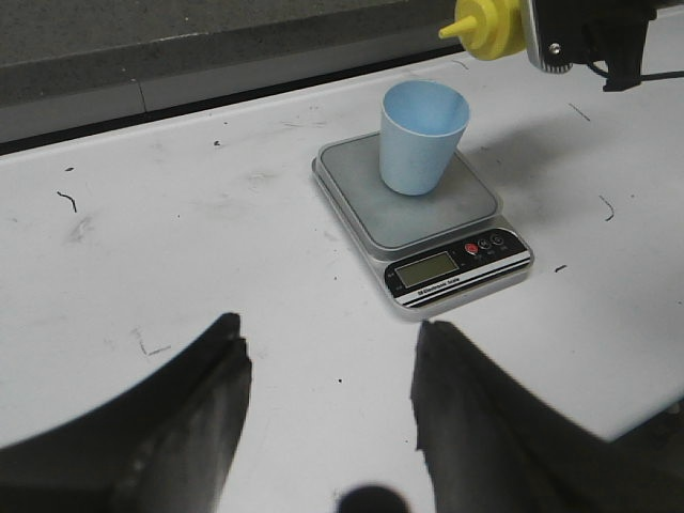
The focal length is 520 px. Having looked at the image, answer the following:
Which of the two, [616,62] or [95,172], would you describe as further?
[95,172]

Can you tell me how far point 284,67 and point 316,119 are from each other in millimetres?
74

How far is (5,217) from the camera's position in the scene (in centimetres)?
48.4

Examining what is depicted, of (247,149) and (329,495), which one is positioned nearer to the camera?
(329,495)

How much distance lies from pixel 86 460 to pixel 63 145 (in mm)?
566

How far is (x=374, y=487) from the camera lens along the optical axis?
35.9cm

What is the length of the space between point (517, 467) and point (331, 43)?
1.968 ft

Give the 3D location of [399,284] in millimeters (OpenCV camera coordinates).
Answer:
(48, 44, 442)

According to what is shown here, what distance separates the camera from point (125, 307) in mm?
433

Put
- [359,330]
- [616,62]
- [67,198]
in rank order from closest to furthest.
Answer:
[616,62] < [359,330] < [67,198]

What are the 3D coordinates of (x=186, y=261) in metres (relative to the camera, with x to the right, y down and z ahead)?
(-0.139, 0.025, 0.468)

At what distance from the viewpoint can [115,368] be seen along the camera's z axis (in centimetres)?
39.9

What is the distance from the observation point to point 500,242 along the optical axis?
483 mm

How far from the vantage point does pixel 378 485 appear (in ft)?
1.181

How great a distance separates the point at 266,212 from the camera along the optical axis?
514 millimetres

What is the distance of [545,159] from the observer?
23.49 inches

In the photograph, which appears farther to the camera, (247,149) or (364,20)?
(364,20)

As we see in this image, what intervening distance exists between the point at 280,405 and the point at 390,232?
6.74 inches

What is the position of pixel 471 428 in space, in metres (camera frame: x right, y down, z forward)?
(0.022, 0.033, 0.089)

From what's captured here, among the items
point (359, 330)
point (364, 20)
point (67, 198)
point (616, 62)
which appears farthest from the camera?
point (364, 20)

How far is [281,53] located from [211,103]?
10.0 centimetres

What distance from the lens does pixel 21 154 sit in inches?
21.17

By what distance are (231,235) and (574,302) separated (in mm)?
318
